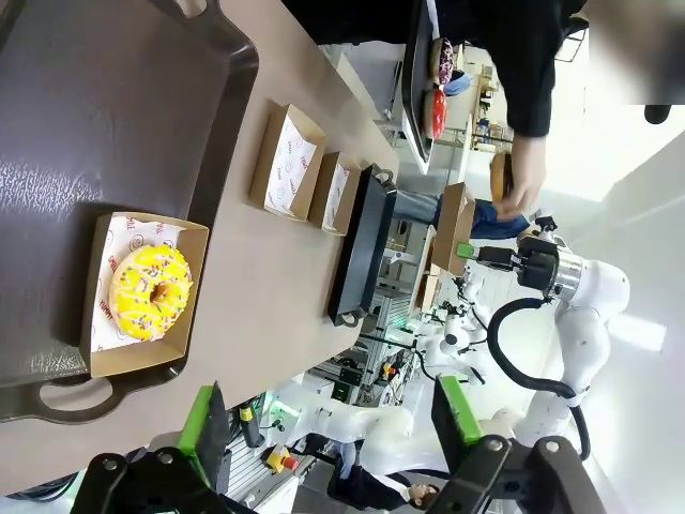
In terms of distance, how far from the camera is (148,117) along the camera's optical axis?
0.31m

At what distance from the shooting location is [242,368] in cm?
58.6

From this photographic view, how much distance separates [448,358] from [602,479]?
1.76 meters

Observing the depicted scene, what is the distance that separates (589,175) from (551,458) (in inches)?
196.54

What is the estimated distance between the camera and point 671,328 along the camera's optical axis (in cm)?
203.1

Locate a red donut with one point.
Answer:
(438,112)

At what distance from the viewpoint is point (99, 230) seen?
0.28m

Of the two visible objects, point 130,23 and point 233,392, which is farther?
point 233,392

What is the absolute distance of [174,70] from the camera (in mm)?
319

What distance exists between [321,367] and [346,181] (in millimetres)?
2141

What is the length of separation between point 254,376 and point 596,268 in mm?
646

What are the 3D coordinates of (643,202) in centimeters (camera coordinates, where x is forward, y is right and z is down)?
(282.1, 283.8, -55.0)

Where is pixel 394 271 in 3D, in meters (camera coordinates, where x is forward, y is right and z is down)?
(3.249, 0.447, 0.083)

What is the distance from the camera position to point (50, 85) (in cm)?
20.7

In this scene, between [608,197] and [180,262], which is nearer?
[180,262]

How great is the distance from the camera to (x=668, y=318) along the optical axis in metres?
2.10

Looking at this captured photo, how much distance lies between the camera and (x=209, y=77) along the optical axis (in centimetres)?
36.5

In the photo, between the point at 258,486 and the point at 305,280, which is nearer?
the point at 305,280
